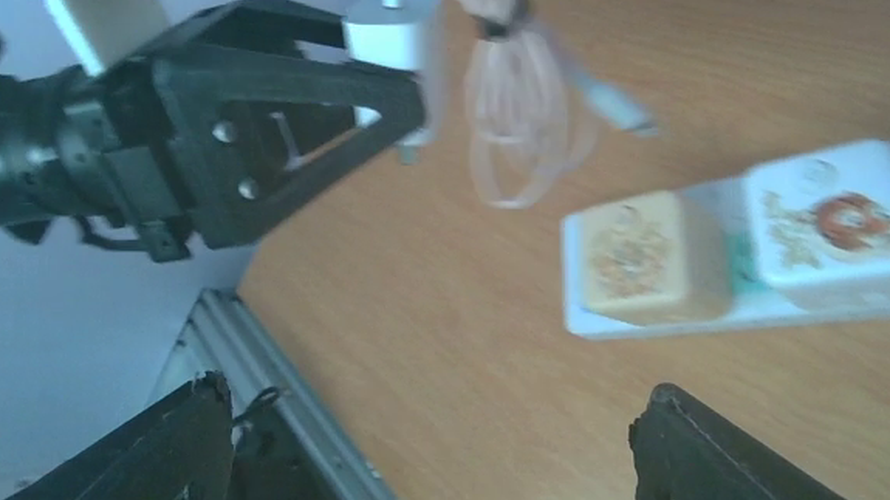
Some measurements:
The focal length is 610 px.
Question: Which horizontal direction should the white power strip at (760, 307) be moved so that it is in the centre of the image, not off to one side?
Answer: left

Question: To place the white power strip at (760, 307) at the plug at (401, 36), would a person move it down or up in the picture?
Answer: up

Question: Along the image's horizontal axis, which side of the jaws does the plug at (401, 36) fall on?
Answer: left

Question: If the robot picked up the white power strip at (760, 307) and set it down at the plug at (401, 36), would the object move farther from the camera or closer to the camera?
Answer: closer

